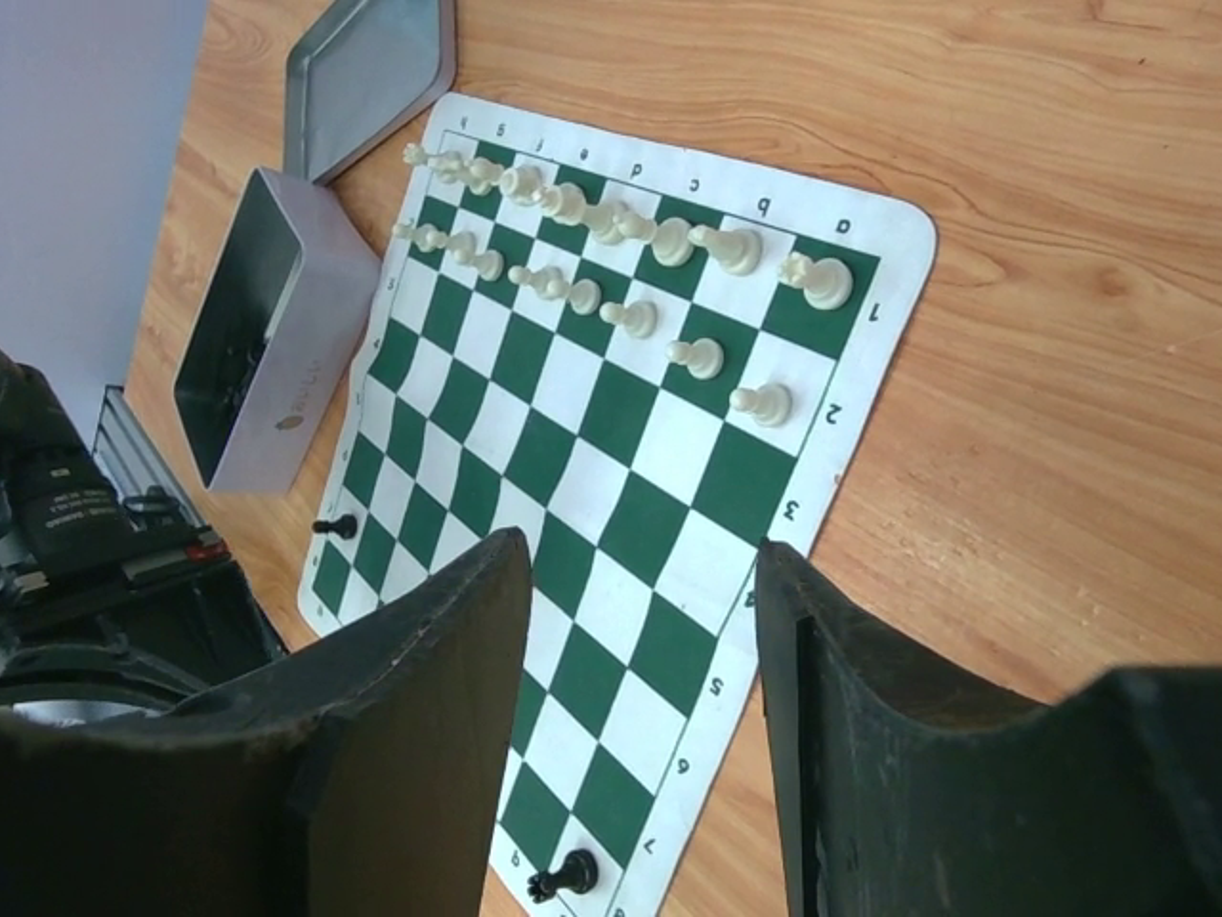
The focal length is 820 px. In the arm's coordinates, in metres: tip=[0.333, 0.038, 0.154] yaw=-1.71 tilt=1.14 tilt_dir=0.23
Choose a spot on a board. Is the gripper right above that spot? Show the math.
Board: pixel (529, 425)
Going straight down, the gripper lands at: (937, 556)
Gap right in the picture ≈ -0.198 m
Gap up in the picture ≈ 0.065 m
Picture right, in the arm's axes = (cos(yaw), sin(yaw)) = (cos(-1.71), sin(-1.71)) = (-0.139, -0.990)
Picture up, in the arm's axes = (-sin(yaw), cos(yaw)) = (0.990, -0.139)
Move = gap right × picture right + gap up × picture up = -0.198 × (-0.139, -0.990) + 0.065 × (0.990, -0.139) = (0.092, 0.187) m
New position = tip + move = (0.333, 0.038) + (0.092, 0.187) = (0.425, 0.225) m
Distance to move = √(0.092² + 0.187²) = 0.208 m
Lined up (within 0.02 m)? 0.208 ≥ 0.02, so no
